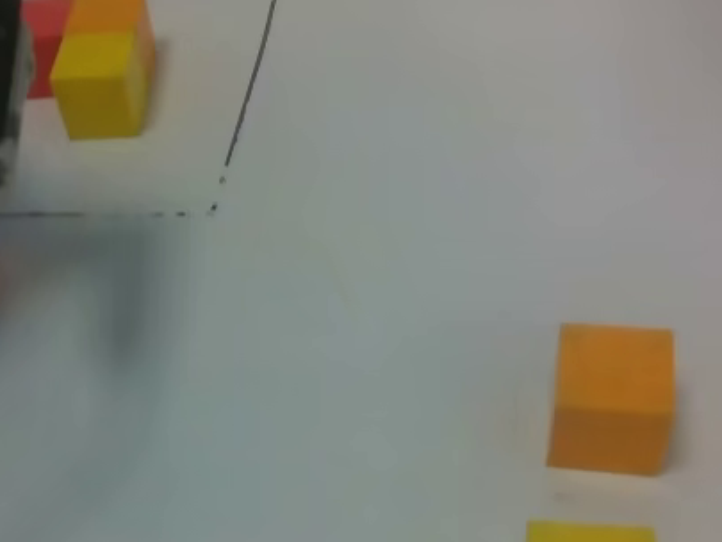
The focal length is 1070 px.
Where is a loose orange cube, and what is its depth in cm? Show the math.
Pixel: (612, 396)
Opposite edges: (608, 472), (621, 326)
Apparent size = √((621 - 608)² + (472 - 326)²) = 147 px
Real size ≈ 5.5 cm
Distance from the camera = focal length × real size / apparent size = 1070 × 5.5 / 147 = 40.0 cm
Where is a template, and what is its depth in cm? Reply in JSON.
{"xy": [184, 127], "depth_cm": 59.4}
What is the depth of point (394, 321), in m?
0.479
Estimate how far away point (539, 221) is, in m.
0.502
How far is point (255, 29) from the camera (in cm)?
64.3
